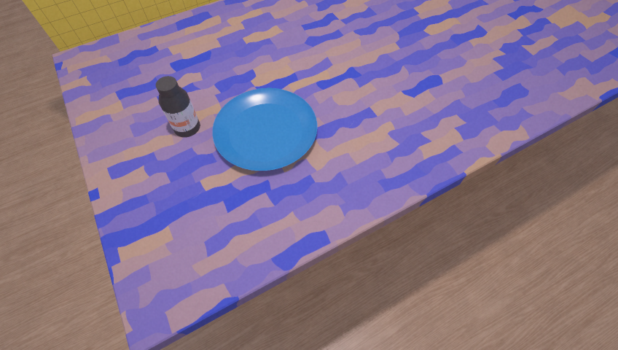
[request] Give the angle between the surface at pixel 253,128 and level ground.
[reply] 0°
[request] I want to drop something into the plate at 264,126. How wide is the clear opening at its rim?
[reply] 17 cm
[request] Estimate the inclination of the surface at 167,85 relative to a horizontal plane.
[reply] 1°
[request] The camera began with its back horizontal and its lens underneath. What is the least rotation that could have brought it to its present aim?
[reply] 31°
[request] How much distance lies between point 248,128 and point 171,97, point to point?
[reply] 13 cm
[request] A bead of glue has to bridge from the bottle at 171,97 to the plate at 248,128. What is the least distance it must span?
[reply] 3 cm
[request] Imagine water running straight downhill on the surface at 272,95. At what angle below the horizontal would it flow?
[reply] 26°
